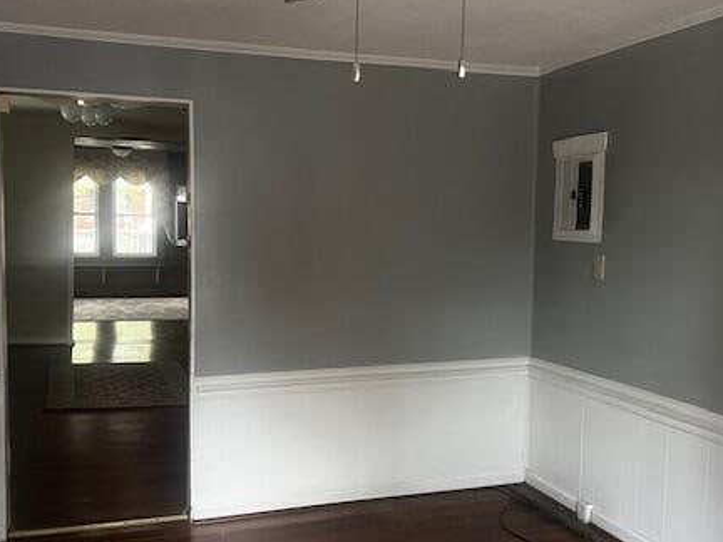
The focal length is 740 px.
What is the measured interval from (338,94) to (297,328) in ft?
3.84

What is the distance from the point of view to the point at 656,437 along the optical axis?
3208mm

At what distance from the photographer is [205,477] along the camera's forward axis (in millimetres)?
3530

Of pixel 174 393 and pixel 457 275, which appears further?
pixel 174 393

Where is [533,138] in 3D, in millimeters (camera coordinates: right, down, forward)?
(924, -718, 4054)

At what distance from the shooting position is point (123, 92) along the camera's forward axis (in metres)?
3.32

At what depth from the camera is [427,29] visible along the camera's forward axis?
3.21 m

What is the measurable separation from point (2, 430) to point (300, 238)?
160 cm

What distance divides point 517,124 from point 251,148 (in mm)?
1463

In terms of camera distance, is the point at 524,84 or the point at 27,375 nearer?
the point at 524,84

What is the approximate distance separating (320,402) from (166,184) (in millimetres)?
8447

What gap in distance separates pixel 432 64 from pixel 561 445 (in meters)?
2.06

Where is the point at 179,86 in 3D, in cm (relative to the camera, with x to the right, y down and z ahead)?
(-83, -85, 340)

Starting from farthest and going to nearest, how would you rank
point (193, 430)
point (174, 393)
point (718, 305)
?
1. point (174, 393)
2. point (193, 430)
3. point (718, 305)

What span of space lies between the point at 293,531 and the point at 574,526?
133 centimetres

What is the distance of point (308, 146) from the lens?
3.63 meters

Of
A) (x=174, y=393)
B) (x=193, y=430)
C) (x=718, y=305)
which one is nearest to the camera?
(x=718, y=305)

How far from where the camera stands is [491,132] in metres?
3.98

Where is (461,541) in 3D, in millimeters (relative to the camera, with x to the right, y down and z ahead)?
(450, 1225, 3388)

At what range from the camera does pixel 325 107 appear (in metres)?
3.65

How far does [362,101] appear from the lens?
12.2 feet

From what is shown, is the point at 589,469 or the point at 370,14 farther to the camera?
the point at 589,469

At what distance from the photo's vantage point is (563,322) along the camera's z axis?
12.6 feet
